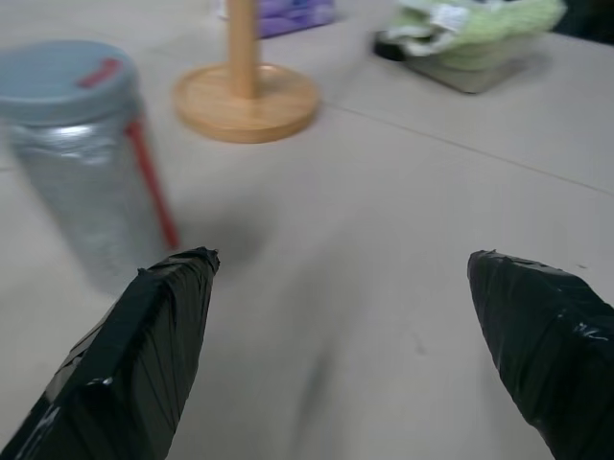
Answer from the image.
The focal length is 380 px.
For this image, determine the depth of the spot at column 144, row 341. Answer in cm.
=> around 6.0 centimetres
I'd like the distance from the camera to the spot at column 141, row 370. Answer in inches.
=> around 2.3 inches
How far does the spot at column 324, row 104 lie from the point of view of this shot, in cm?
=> around 33.3 centimetres
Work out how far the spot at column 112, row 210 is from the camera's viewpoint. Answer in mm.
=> around 156 millimetres
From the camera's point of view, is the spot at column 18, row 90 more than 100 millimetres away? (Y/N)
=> Y
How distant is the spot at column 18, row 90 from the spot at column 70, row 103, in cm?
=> around 1.8 centimetres
